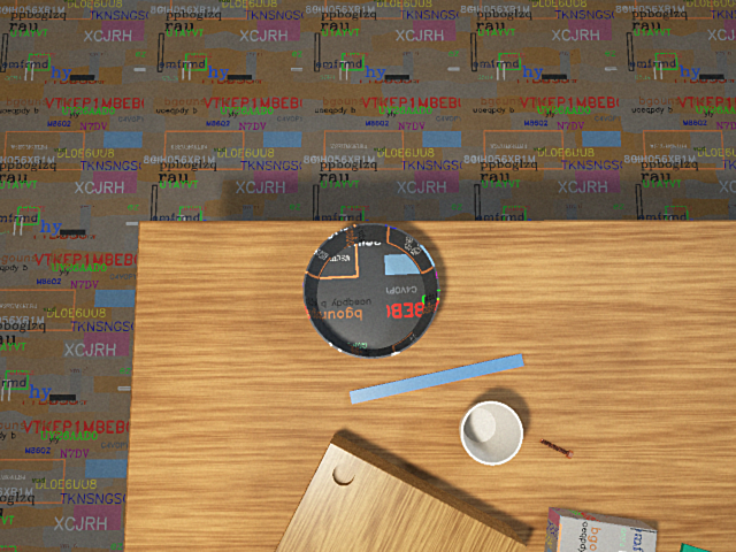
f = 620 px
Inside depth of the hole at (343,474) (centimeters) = 1.1
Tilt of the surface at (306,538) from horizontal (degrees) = 0
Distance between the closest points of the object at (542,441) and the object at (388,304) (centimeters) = 13.5
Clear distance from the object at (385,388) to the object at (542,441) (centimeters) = 6.1
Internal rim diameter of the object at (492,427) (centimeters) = 4.3
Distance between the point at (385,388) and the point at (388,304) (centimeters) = 7.0
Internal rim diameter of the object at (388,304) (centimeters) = 10.5
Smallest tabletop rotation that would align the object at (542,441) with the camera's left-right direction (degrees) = 26
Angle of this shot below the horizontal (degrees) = 83
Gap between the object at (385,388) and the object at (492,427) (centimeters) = 2.3
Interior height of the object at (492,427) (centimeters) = 5.4
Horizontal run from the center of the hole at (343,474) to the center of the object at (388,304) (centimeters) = 14.0
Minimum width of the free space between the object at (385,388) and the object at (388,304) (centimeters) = 2.7
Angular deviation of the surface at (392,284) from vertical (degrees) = 90
